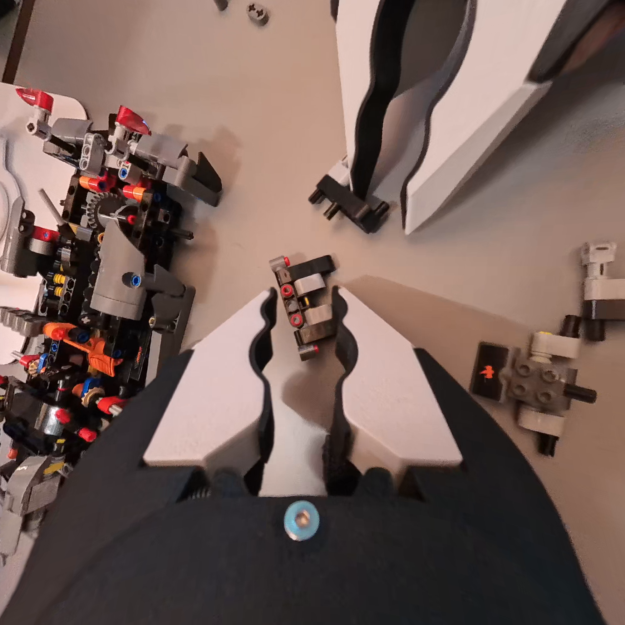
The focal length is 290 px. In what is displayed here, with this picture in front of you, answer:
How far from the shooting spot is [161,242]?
0.595 ft

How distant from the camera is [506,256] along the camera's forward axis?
0.434 feet

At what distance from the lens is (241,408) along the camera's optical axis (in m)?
0.07

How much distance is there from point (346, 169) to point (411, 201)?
0.151 feet

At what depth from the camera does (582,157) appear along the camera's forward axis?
0.13 metres

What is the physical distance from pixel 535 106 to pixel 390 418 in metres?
0.15

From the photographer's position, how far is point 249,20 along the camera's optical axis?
18.3cm

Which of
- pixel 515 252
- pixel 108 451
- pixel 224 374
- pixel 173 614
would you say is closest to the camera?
pixel 173 614

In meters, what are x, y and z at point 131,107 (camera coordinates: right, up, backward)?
(-0.132, 0.149, -0.210)

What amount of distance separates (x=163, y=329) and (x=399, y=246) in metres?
0.15

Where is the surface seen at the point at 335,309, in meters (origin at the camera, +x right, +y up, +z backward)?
(0.010, 0.001, -0.124)

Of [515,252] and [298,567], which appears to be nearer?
[298,567]

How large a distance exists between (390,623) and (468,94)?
0.396 ft

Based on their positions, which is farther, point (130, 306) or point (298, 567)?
point (130, 306)

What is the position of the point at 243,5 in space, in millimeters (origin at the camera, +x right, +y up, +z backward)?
(-44, 191, -185)

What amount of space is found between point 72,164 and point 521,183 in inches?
10.59

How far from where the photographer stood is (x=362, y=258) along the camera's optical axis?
0.15 metres

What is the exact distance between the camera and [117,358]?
0.562 ft

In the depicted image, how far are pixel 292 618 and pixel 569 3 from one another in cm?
12.6

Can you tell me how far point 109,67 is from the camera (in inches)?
8.65

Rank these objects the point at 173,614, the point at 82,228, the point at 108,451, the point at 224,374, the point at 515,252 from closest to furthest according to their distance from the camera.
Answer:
the point at 173,614 < the point at 108,451 < the point at 224,374 < the point at 515,252 < the point at 82,228

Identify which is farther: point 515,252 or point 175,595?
point 515,252

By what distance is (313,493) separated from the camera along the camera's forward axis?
0.15 meters
